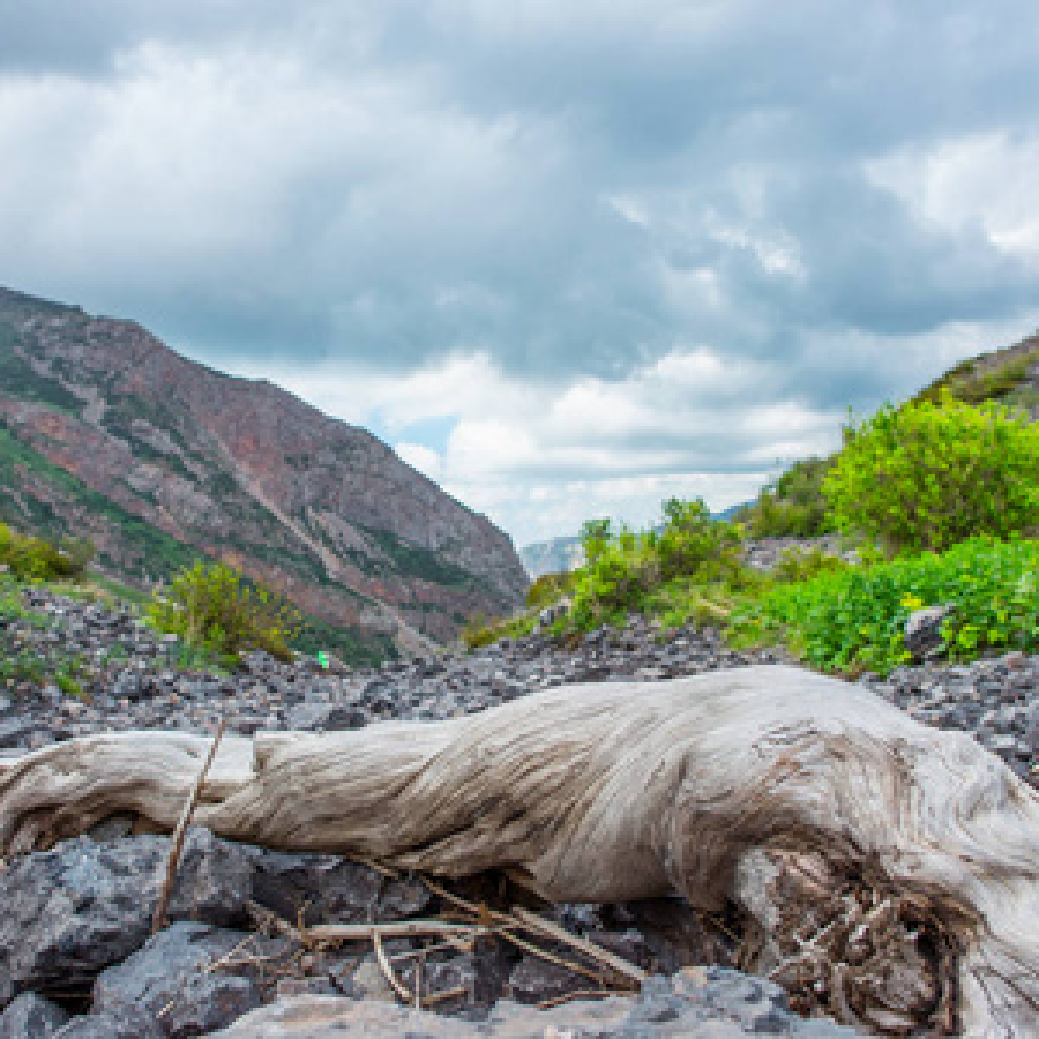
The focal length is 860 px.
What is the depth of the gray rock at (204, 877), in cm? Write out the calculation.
Opposite edges: (204, 830), (204, 922)
Physical span ≈ 27.1 cm
Apparent span = 922 - 830 = 92 px
Distance from the camera = focal length * physical span / apparent span = 860 * 27.1 / 92 = 253.3 cm
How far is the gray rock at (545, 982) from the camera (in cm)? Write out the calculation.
Opposite edges: (519, 961), (596, 988)
Physical span ≈ 21.0 cm
Apparent span = sqrt((596 - 519)^2 + (988 - 961)^2) = 82 px
Distance from the camera = focal length * physical span / apparent span = 860 * 21.0 / 82 = 220.2 cm
